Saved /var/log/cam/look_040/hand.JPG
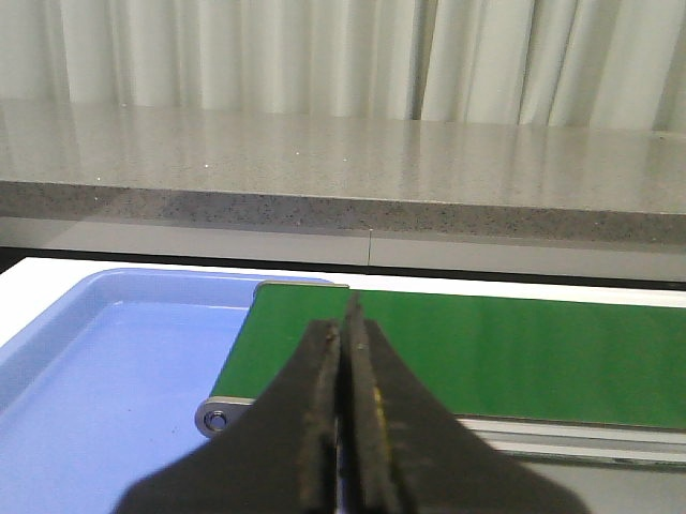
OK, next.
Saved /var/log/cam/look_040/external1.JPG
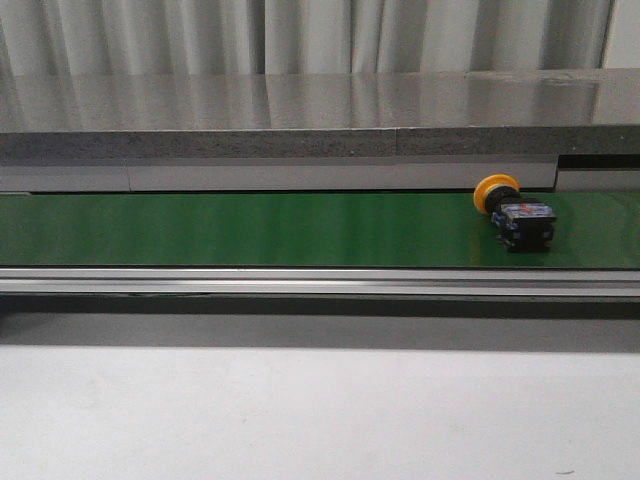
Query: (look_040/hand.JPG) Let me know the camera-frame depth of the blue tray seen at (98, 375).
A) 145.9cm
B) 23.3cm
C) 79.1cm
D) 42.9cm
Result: D
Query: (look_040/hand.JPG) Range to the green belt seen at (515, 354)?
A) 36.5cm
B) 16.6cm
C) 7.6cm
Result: A
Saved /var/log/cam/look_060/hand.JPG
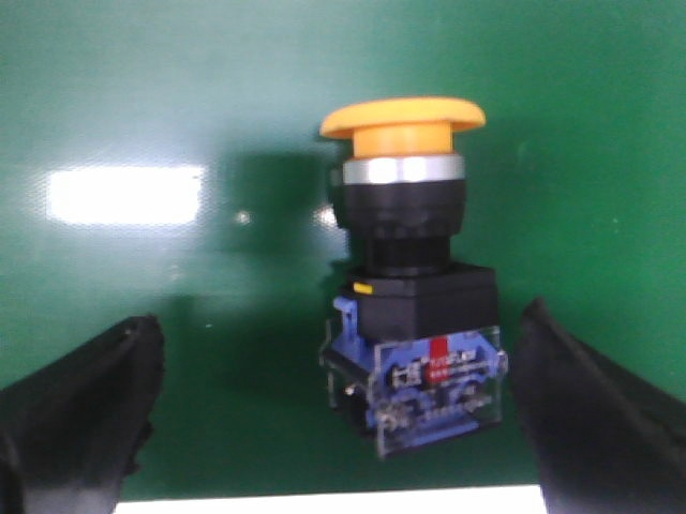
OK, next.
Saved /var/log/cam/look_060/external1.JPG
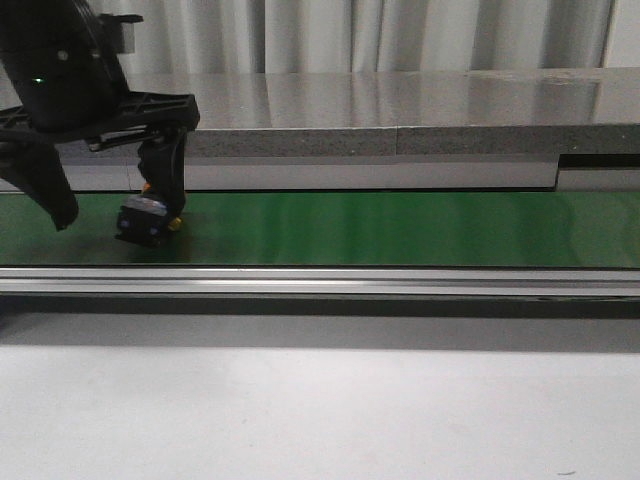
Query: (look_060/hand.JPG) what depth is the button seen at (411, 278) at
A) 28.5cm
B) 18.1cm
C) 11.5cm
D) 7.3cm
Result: C
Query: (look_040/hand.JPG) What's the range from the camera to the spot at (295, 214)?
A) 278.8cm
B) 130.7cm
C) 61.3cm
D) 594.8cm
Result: C
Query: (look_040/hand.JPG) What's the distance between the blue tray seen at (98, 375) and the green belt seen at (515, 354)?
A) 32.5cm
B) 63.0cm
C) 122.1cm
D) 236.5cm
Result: A
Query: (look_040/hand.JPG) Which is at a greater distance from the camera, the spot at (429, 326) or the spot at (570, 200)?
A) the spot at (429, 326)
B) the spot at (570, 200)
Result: B
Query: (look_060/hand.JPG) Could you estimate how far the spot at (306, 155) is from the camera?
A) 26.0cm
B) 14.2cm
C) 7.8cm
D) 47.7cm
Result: B
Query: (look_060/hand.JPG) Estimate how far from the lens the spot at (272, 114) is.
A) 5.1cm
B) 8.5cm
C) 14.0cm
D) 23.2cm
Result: C
